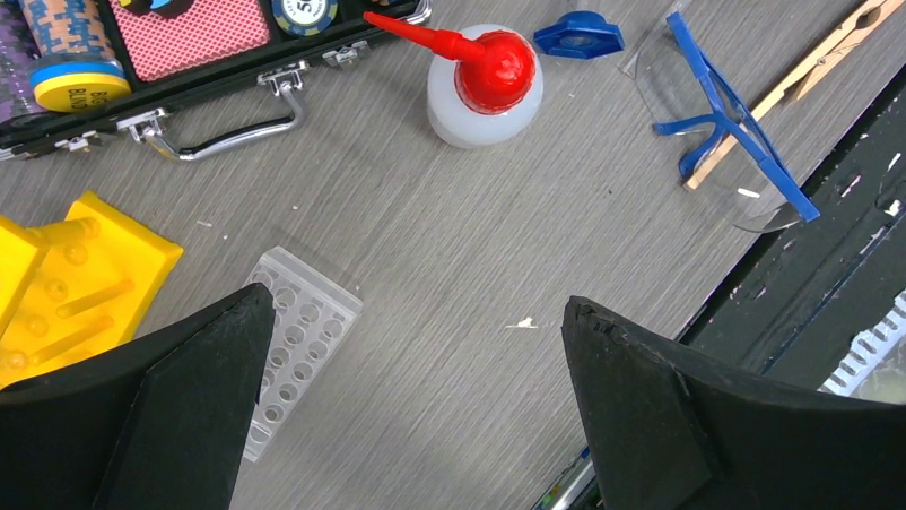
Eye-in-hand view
Query: Suppose the wooden clamp located at column 808, row 66 and the red-capped white squeeze bottle located at column 479, row 84 trade spots. Would the wooden clamp located at column 808, row 66 then be the one farther right in the image?
Result: no
Query: Would the red-capped white squeeze bottle located at column 479, row 84 need a longer hook than the wooden clamp located at column 808, row 66 to pull it in to the camera?
Result: no
Query: In a pixel editor, which arrow, left or right, would you hold to drag a marker placed on the wooden clamp located at column 808, row 66 over to the red-capped white squeeze bottle located at column 479, row 84?
Result: left
